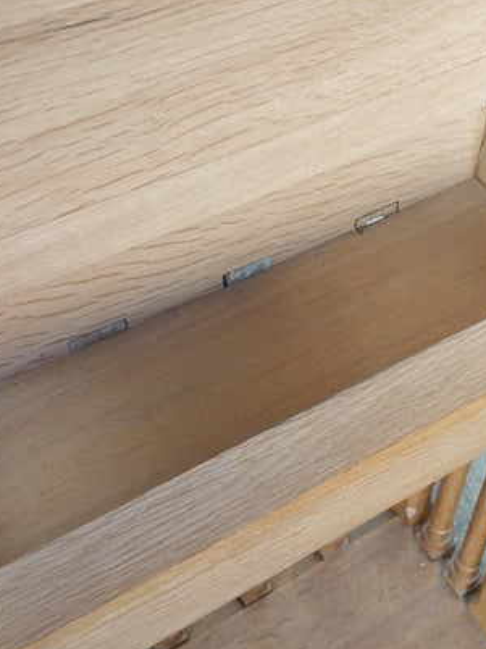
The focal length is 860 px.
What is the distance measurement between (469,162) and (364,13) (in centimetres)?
31

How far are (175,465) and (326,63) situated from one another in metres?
0.29

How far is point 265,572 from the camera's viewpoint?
54 centimetres

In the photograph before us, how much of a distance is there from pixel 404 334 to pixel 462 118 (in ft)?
0.62

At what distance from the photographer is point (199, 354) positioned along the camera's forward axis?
660mm

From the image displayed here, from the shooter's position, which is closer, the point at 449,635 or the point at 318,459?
the point at 318,459

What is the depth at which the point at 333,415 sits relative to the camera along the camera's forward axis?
1.70ft

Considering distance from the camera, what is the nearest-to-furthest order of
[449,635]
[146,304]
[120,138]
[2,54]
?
[2,54], [120,138], [146,304], [449,635]

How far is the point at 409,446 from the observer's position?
52cm

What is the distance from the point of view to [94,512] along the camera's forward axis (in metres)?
0.59

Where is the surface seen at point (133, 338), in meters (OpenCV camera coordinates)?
(-0.08, 0.01, 0.67)

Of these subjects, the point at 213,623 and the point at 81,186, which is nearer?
the point at 81,186

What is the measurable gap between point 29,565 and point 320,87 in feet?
1.01

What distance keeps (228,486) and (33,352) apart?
21 centimetres

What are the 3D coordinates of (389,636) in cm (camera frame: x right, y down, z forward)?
(17, 37, 103)

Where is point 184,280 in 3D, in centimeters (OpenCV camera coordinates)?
(-4, -3, 67)

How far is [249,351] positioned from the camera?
0.66 meters

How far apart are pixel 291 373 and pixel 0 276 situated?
25 centimetres

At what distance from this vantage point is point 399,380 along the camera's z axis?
53cm

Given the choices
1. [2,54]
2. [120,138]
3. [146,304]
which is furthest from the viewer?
[146,304]

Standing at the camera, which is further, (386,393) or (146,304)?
(146,304)

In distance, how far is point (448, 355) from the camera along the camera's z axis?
0.54 m

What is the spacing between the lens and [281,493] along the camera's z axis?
49cm
